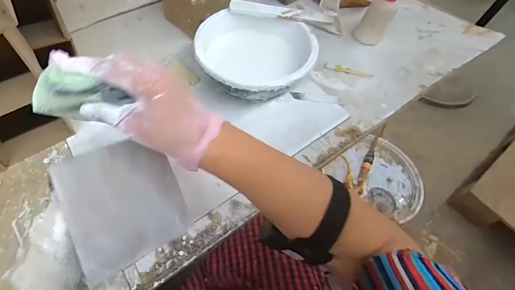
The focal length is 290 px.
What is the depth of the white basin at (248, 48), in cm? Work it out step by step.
Endpoints: (194, 54), (318, 54)
Real span ≈ 23.8 cm
Span in pixels = 318 − 194 = 124 px
Distance from the camera = focal length × real span ÷ span in pixels = 290 × 23.8 ÷ 124 = 55.7 cm
